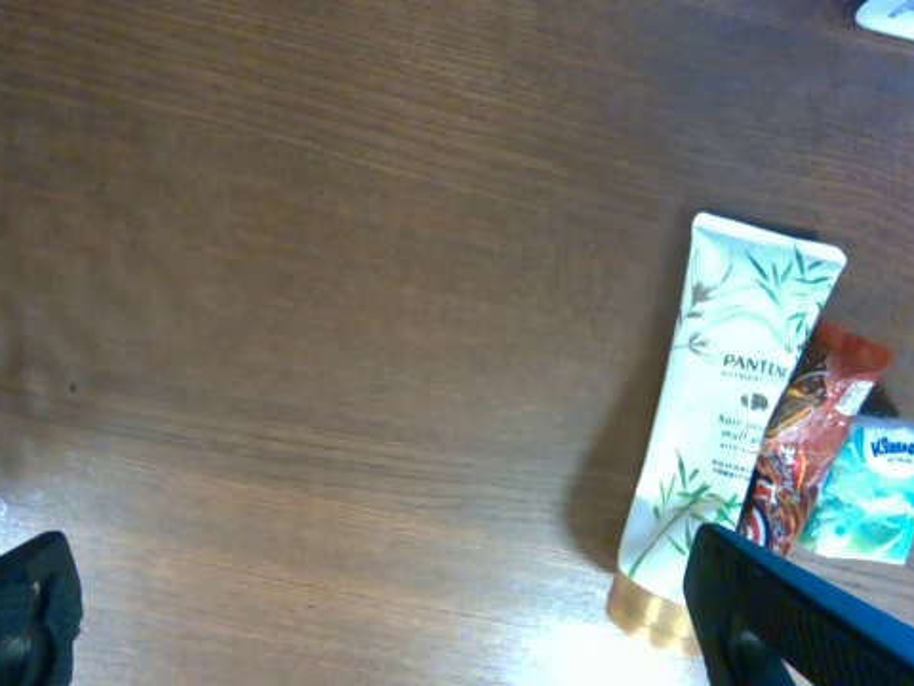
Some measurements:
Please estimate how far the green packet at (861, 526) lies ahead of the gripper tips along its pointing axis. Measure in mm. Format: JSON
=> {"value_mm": 172}
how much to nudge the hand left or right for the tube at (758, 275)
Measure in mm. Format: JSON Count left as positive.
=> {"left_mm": -179}
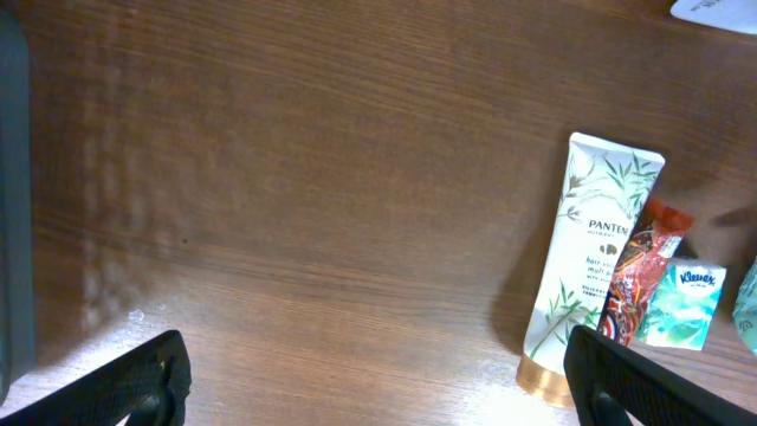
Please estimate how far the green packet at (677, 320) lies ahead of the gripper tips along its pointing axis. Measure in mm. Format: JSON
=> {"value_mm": 173}
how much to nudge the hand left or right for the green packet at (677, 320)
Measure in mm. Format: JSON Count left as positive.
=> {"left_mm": -245}
